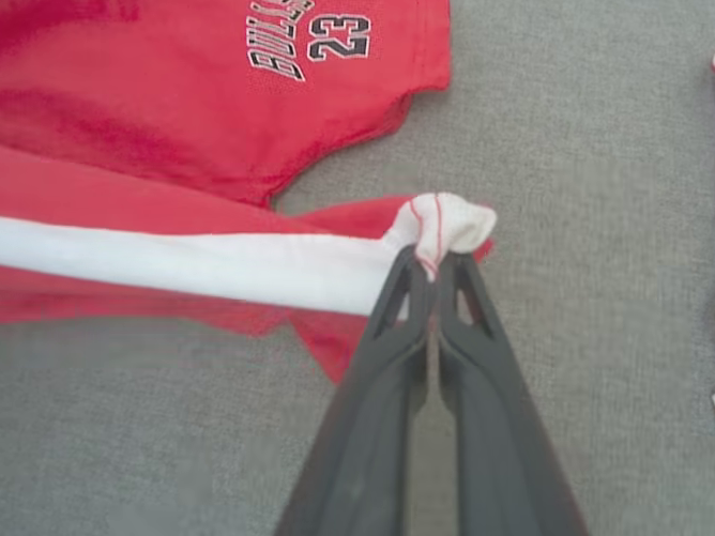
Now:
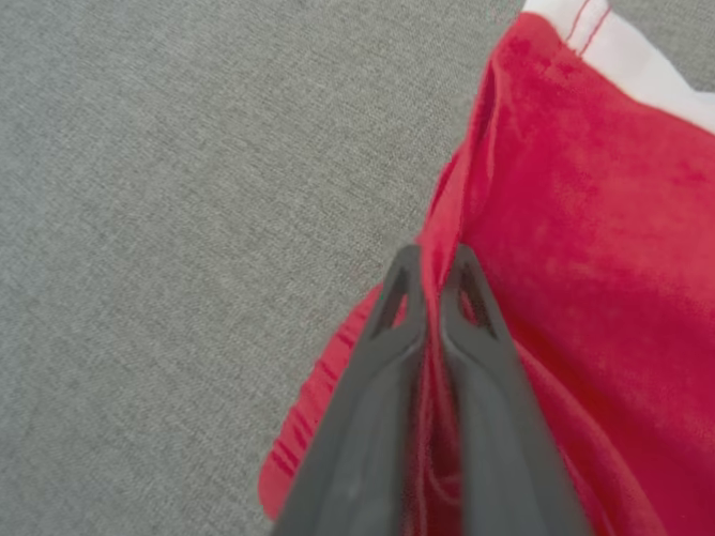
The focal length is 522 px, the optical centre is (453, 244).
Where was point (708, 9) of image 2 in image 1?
out of view
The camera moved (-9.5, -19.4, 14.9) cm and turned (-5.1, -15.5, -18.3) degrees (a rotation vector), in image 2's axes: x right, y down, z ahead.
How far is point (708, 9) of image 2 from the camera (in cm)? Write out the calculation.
Same point in image 1: out of view, so can't triangulate
Depth: about 18.1 cm
